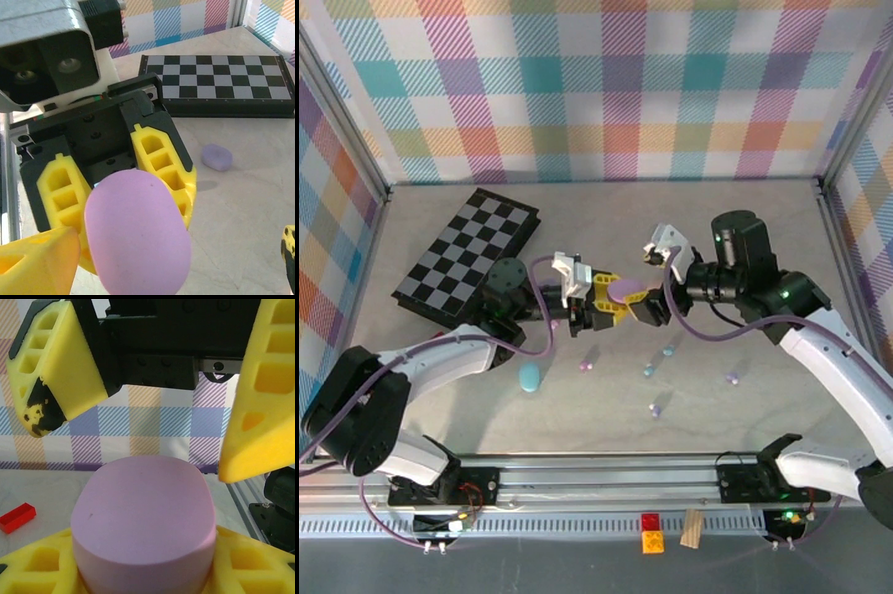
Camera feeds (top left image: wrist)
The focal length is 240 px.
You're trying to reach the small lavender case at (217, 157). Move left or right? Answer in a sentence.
Measured against the claw, the small lavender case at (217, 157) lies right.
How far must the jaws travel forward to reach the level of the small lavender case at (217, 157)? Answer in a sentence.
In the pointing direction, the distance still to close between the jaws and the small lavender case at (217, 157) is 12.7 inches.
